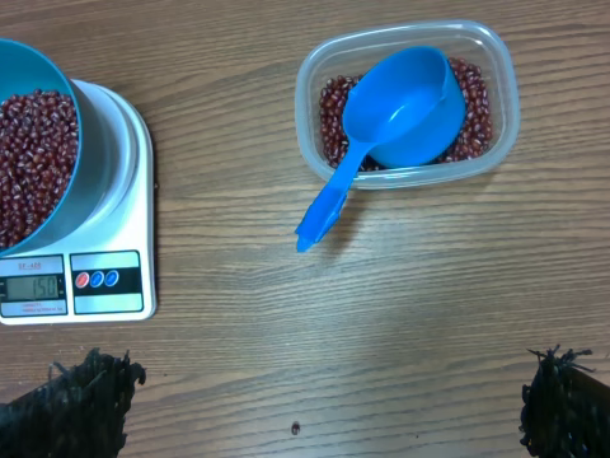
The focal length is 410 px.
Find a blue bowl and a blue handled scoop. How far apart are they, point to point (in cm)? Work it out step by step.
Blue bowl: at (1, 145), depth ≈ 34.9 cm
Blue handled scoop: at (402, 103), depth ≈ 34.6 cm
Gap in the image plane ≈ 34.3 cm
Depth gap = 34.9 − 34.6 = 0.3 cm
Distance = √(gap in the image plane² + depth gap²) = √(34.3² + 0.3²) = 34.3 cm
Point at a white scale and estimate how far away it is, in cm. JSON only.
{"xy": [122, 152], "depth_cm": 35.5}
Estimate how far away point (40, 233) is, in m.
0.289
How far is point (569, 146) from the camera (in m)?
0.351
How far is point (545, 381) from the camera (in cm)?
9.0
